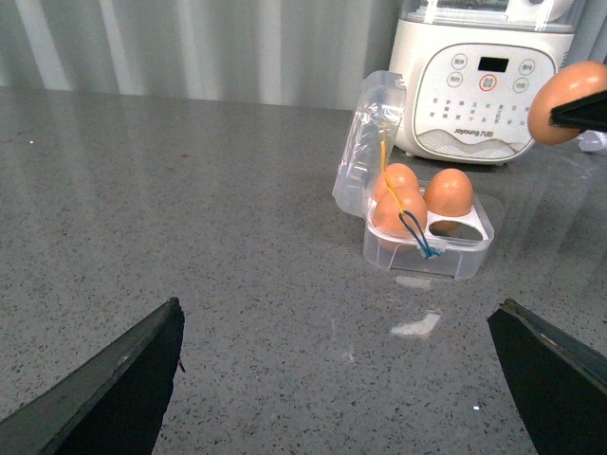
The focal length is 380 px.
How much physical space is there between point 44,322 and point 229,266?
132 millimetres

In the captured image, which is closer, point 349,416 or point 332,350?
point 349,416

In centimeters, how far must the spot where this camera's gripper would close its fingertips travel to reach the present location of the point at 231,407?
13.8

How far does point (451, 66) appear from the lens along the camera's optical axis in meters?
0.439

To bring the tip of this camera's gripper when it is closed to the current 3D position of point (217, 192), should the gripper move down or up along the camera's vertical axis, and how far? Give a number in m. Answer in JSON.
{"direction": "up", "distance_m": 0.066}

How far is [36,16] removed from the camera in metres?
0.710

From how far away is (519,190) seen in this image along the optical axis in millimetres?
472

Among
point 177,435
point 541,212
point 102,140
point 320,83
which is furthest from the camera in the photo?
point 320,83

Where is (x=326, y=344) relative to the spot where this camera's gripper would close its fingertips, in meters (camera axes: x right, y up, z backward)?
(0.007, -0.051, -0.146)

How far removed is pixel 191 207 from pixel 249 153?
0.553 ft

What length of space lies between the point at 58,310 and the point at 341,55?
638mm

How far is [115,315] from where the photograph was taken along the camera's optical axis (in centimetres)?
26.0

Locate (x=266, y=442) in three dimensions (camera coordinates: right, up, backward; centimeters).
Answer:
(-1.8, -10.7, -19.2)

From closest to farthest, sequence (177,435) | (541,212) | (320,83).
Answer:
(177,435) < (541,212) < (320,83)

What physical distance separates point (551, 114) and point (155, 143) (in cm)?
48.3

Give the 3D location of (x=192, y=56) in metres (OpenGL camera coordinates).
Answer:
(-0.215, 0.342, -0.728)

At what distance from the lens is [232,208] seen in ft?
1.292

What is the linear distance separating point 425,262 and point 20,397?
0.282m

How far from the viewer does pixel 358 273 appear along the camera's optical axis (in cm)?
31.2

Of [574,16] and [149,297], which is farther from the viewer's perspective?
[574,16]

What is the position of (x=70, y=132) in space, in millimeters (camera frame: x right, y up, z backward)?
(-353, 154, -570)

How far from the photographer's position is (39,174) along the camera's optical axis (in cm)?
44.0

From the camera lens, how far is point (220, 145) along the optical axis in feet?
1.810

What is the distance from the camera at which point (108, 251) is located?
322 millimetres

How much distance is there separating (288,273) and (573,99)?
0.768ft

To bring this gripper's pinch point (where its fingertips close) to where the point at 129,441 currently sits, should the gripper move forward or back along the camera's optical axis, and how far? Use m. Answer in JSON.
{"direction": "back", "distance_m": 0.027}

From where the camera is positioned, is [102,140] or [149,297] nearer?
[149,297]
